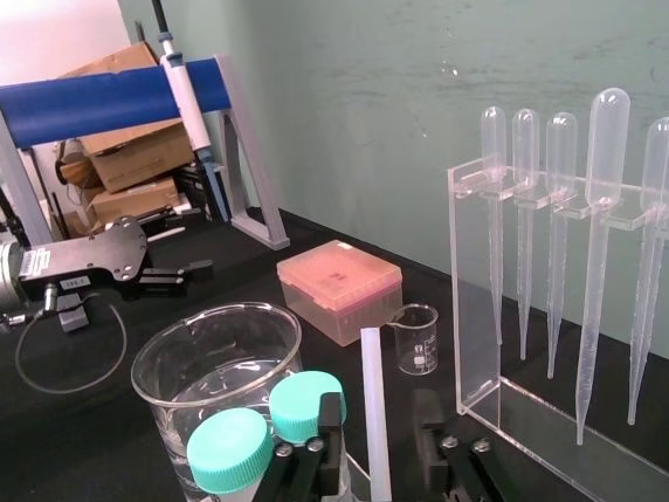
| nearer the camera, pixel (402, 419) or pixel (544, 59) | pixel (402, 419) |
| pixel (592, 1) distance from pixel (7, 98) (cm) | 68.9 |
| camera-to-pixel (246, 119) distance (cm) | 65.2 |
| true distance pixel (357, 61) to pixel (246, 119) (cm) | 41.0 |
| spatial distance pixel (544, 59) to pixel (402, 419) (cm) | 53.9 |
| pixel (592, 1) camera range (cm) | 55.1 |
